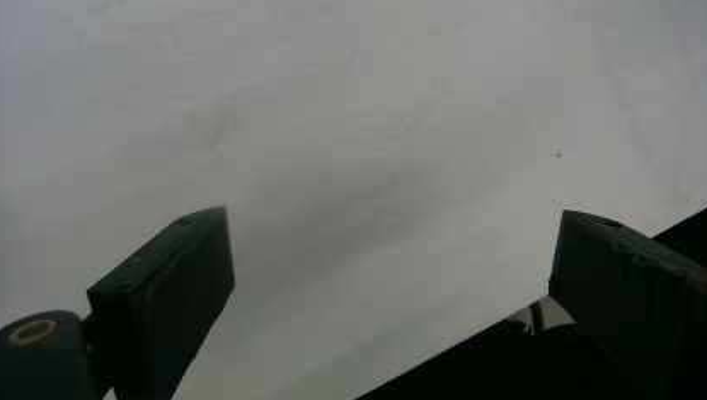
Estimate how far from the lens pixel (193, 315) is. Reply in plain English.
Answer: From the lens, pixel (193, 315) is about 7.5cm away.
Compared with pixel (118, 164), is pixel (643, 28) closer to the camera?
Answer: nope
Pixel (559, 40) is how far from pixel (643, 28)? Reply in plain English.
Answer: The distance from pixel (643, 28) to pixel (559, 40) is 3.9cm.
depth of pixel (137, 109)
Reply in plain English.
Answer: Measured from the camera, pixel (137, 109) is 12.3cm away.
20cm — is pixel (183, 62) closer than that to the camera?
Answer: yep
